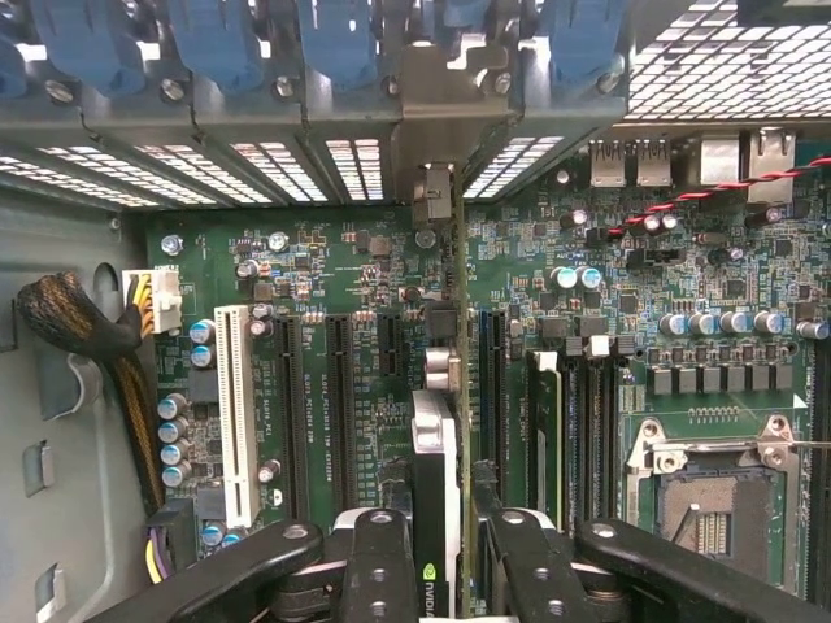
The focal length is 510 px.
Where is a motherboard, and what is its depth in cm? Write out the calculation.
Location: (639, 366)
Edge pixels: (157, 339), (814, 382)
Size in pixels = √((814 − 157)² + (382 − 339)²) = 658 px
Physical size ≈ 27.5 cm
Depth = focal length × physical size / size in pixels = 510 × 27.5 / 658 = 21.3 cm
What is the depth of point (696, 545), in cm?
21.8
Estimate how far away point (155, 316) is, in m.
0.181
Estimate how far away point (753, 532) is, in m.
0.219
